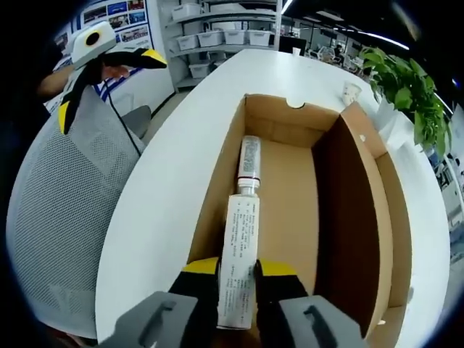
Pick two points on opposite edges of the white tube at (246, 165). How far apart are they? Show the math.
Physical size ≈ 2.6 cm
Edges: (239, 165), (259, 165)
Size in pixels = 259 - 239 = 20 px
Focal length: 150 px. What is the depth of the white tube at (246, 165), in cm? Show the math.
Distance = focal length * physical size / size in pixels = 150 * 2.6 / 20 = 19.5 cm
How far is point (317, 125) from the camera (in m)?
0.21
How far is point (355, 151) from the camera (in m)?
0.14
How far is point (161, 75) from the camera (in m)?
1.43
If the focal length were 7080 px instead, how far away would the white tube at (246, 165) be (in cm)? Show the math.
Distance = focal length * physical size / size in pixels = 7080 * 2.6 / 20 = 920.4 cm
